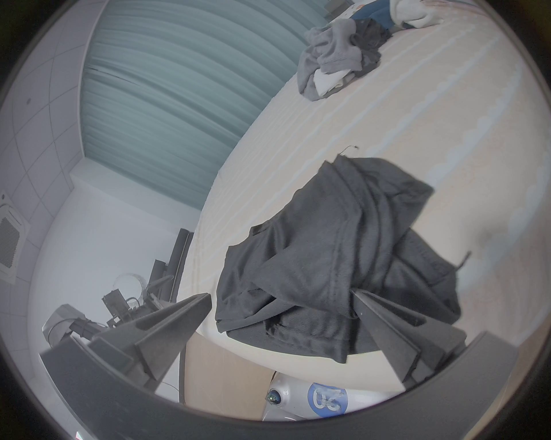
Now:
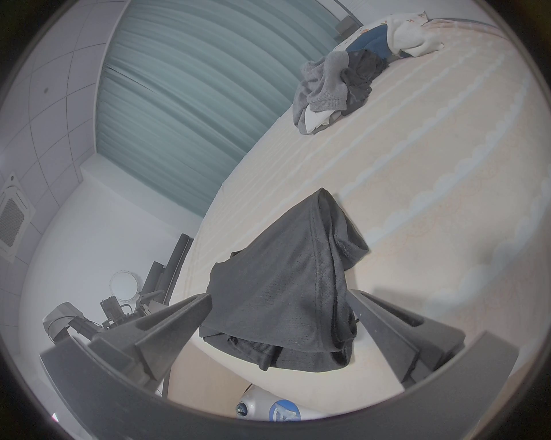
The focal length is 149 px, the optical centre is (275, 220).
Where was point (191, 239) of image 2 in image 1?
[191, 233]
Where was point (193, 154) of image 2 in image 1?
[186, 146]
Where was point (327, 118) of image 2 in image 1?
[341, 79]
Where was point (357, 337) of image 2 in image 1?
[459, 280]
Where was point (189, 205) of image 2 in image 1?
[186, 199]
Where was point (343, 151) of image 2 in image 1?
[370, 104]
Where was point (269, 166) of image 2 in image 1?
[277, 138]
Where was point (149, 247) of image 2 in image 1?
[150, 246]
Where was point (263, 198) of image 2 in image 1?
[277, 167]
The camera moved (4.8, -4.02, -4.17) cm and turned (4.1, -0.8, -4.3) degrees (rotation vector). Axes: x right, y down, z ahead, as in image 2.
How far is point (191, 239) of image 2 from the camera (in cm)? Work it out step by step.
Match in image 1: (191, 233)
Lens distortion: too large to triangulate
Depth by eye ≈ 240.2 cm
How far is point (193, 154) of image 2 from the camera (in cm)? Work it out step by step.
Match in image 1: (186, 146)
Lens distortion: too large to triangulate
Depth by eye ≈ 171.5 cm
